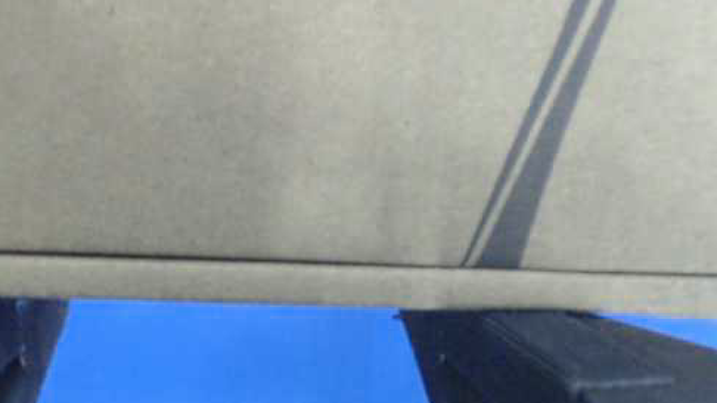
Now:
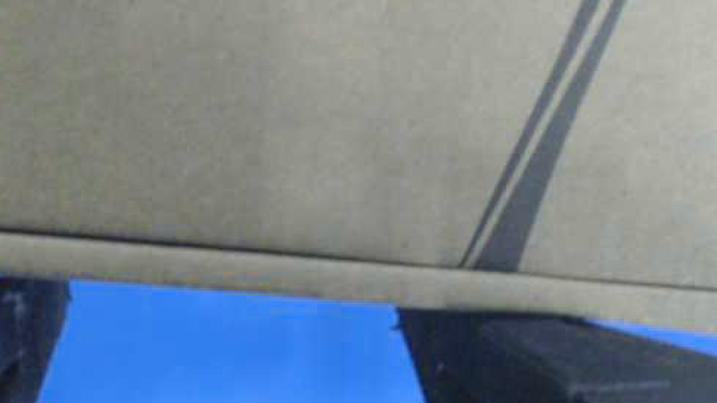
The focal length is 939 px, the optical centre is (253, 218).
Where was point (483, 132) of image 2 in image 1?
moved
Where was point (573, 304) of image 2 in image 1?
moved
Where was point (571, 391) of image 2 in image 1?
on the gripper
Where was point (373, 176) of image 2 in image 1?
moved
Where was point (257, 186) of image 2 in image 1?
moved
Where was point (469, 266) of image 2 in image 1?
moved
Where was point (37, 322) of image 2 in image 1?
on the gripper
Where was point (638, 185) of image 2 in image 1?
moved
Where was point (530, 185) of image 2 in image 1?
moved
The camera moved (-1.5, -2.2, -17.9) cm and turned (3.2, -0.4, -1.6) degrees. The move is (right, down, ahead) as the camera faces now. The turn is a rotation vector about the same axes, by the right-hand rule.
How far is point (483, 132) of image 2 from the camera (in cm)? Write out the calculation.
Same point in image 1: it moved, so can't triangulate
Depth by eye ≈ 10.8 cm
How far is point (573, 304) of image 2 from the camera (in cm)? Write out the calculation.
Same point in image 1: it moved, so can't triangulate
Depth by eye ≈ 11.6 cm
